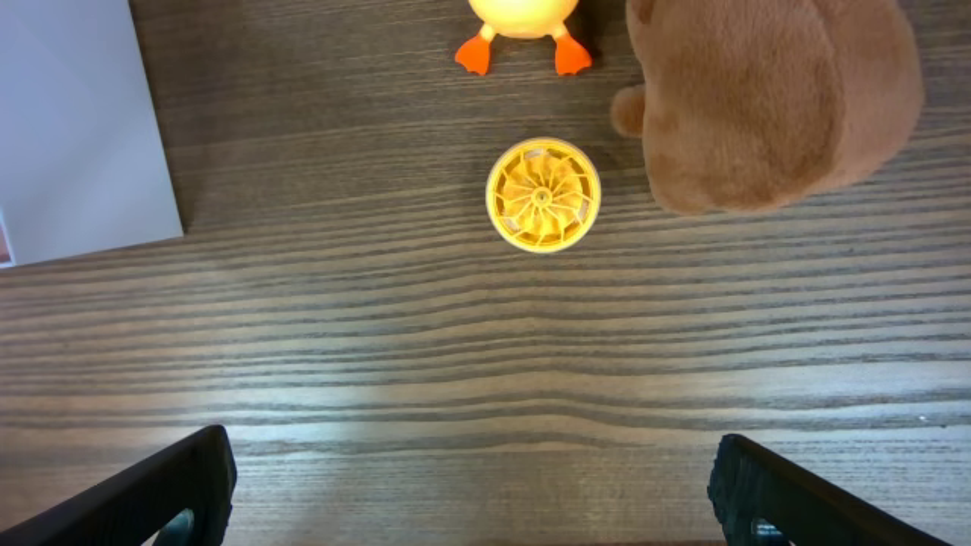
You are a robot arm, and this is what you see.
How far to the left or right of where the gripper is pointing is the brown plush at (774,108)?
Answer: 93 millimeters right.
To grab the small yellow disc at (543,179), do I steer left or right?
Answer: Right.
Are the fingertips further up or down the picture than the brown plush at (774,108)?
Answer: Down.
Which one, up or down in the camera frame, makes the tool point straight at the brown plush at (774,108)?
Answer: Up.
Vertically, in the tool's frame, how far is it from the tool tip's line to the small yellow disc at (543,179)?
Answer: 17 millimeters up.
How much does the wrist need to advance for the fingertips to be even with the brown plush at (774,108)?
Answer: 92 millimeters.
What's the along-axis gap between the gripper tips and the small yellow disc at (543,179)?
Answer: 145 millimeters.
